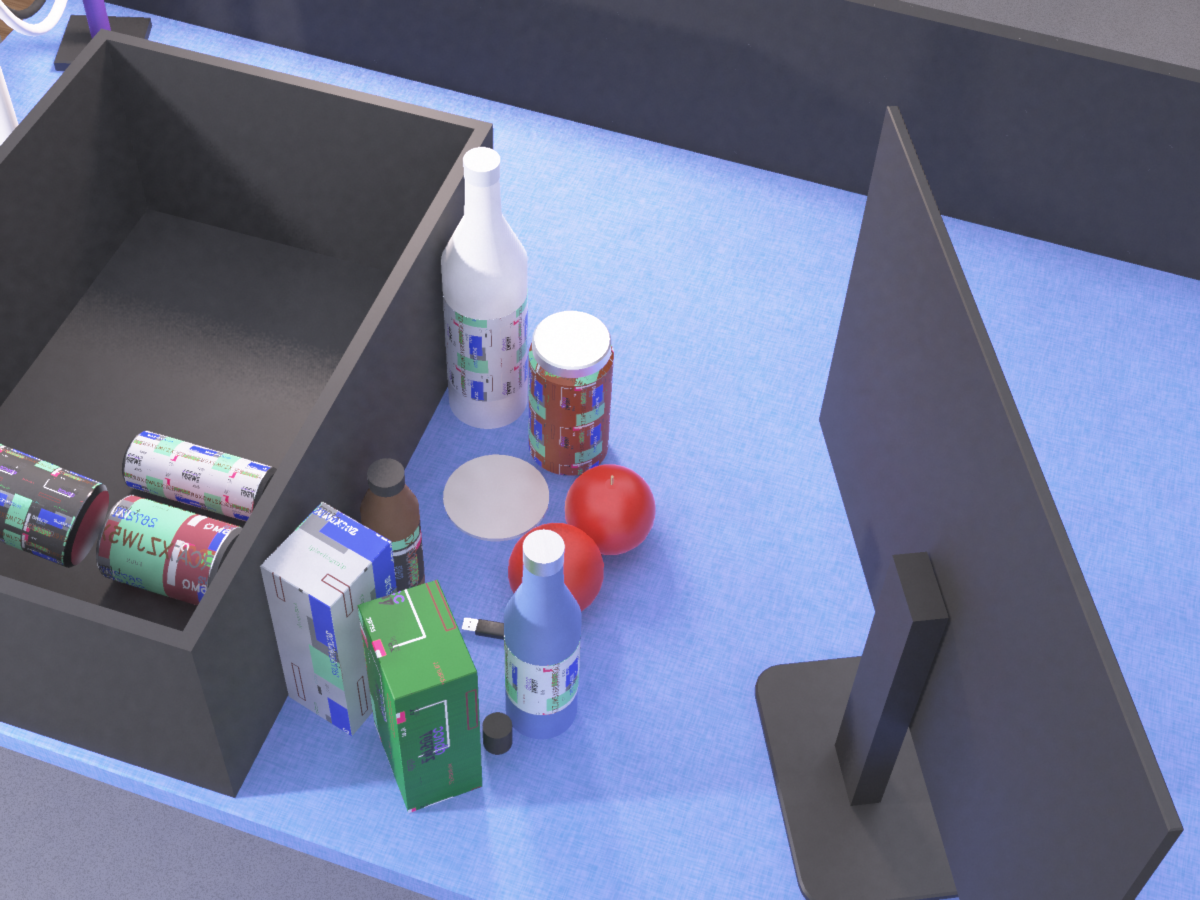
Given the monitor at (x=953, y=620) and the coaster at (x=496, y=497), the farther one from the lens is the coaster.
The distance separating the jar at (x=570, y=392) and the can at (x=195, y=475) is roughly 0.34m.
The straight-line distance between the monitor at (x=953, y=620) and the coaster at (x=496, y=497) is 0.53m.
The depth at the jar at (x=570, y=392) is 1.41m.
In the depth comparison of the spot at (x=1005, y=429) and the spot at (x=241, y=271), the closer one is the spot at (x=1005, y=429).
